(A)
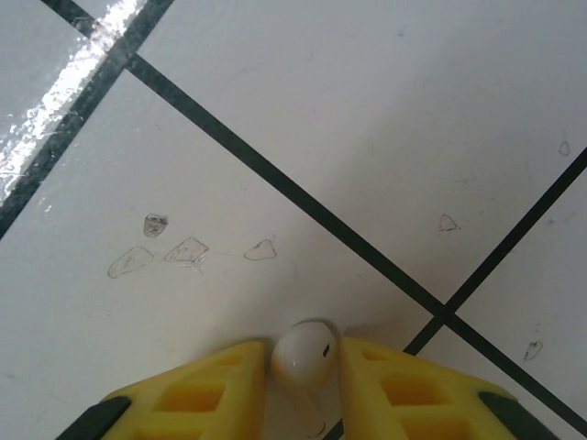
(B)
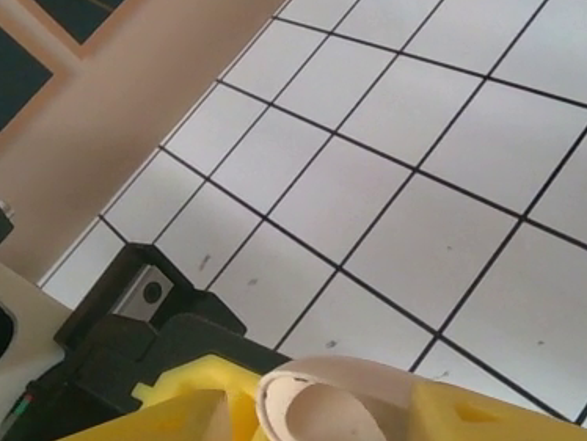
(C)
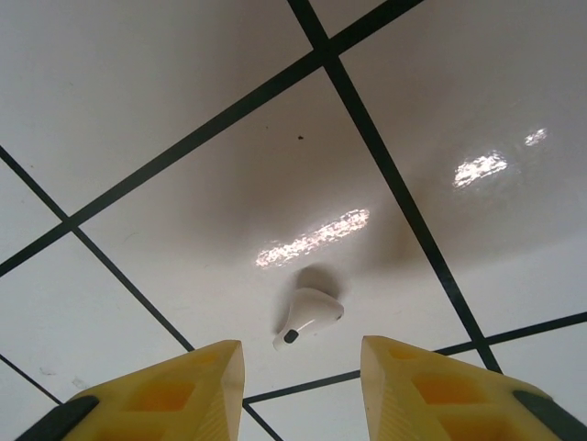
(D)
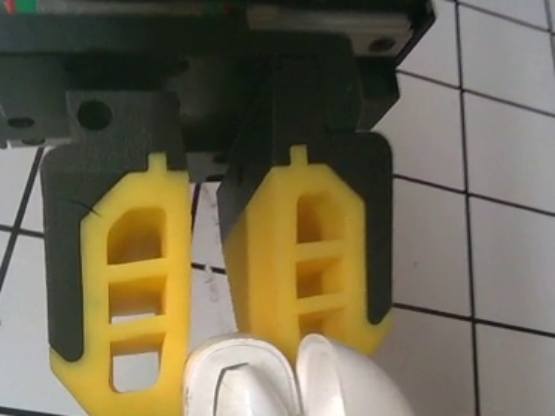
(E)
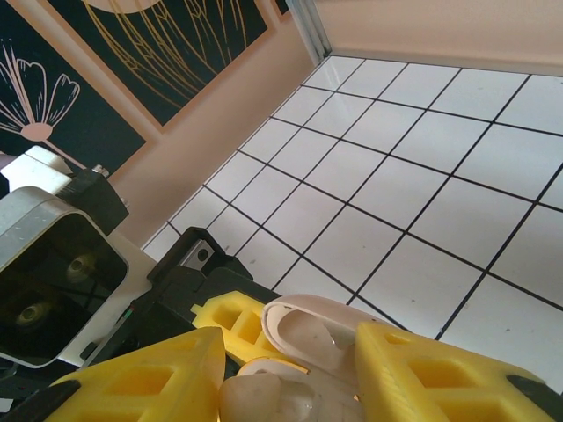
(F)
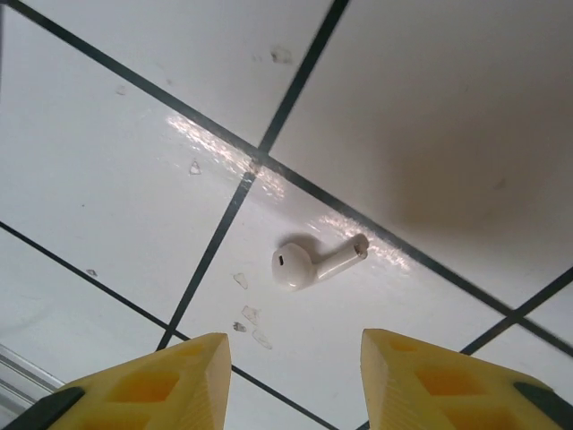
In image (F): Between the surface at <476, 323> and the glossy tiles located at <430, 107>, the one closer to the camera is the glossy tiles located at <430, 107>.
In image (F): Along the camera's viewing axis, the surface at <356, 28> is 9.1 cm out.
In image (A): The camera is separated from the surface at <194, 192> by 8.3 cm.
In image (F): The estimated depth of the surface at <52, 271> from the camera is 17.1 cm.
